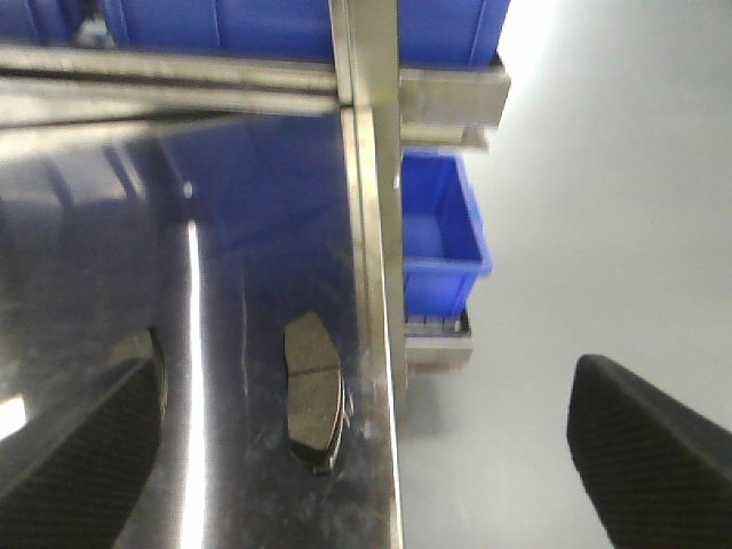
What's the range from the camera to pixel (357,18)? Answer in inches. It's about 21.2 in away.
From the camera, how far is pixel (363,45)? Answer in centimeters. Close to 55.6 cm.
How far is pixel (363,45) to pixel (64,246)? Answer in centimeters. I'd say 32.9 cm.
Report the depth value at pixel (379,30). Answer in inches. The depth is 21.5 in.
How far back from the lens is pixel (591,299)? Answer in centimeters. 144.4 cm.
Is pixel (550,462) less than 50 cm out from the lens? nope
